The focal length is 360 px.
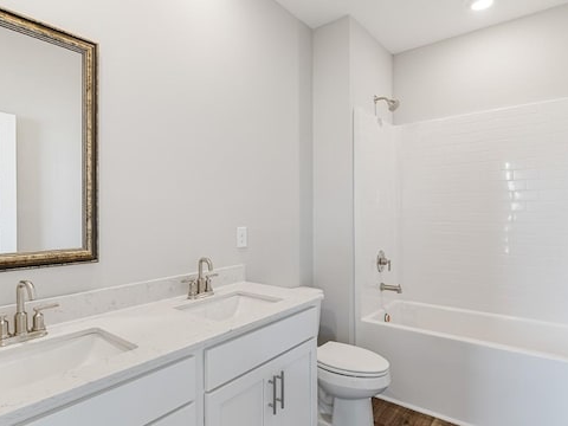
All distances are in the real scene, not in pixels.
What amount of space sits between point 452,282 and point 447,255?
21 centimetres

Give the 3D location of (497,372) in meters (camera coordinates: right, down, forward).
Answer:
(1.19, 0.89, 2.13)

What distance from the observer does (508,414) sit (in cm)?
210

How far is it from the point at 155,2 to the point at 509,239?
8.89ft

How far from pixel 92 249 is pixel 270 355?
0.80m

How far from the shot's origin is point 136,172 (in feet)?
4.96

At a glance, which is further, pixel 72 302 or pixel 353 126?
pixel 353 126

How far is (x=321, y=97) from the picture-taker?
2.61 meters

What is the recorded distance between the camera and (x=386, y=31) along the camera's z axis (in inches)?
109

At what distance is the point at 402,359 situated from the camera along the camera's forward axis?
2.39m

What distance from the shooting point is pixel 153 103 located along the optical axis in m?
1.57

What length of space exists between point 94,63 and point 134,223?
64cm

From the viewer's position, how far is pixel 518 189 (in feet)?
8.87

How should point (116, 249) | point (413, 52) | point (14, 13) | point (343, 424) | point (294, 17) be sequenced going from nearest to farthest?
1. point (14, 13)
2. point (116, 249)
3. point (343, 424)
4. point (294, 17)
5. point (413, 52)

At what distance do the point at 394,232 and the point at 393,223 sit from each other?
8 cm

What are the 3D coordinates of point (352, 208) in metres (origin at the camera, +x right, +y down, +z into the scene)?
(0.46, -0.03, 2.50)

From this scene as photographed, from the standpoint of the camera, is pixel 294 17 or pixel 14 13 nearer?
pixel 14 13

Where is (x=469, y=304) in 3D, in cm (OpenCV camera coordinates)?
(141, 70, 288)

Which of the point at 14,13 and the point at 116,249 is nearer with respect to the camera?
the point at 14,13

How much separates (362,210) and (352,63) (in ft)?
3.29

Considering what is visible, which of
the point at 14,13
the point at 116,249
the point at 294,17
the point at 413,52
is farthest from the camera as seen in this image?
the point at 413,52

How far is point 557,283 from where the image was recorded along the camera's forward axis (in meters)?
2.57

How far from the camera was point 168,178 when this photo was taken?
1.64 metres
